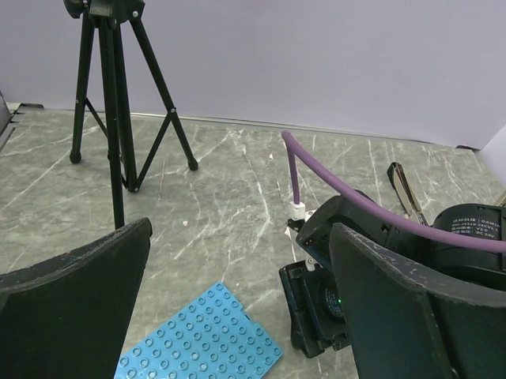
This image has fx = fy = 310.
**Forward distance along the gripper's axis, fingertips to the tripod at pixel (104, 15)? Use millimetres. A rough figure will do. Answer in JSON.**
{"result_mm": 241}

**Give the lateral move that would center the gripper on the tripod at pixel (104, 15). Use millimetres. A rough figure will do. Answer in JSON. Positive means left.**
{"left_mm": 141}

